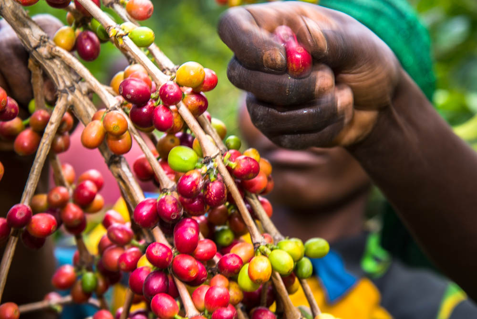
How far from the red coffee cherry seen at (155, 284) is the green coffee cherry seen at (182, 159) (metres)? Digits only.
0.061
Would you mind estimating how wide the green coffee cherry seen at (182, 159) is (metres)? Digits only.
0.012
width of the red coffee cherry seen at (155, 284) (metres)? Digits only.
0.012
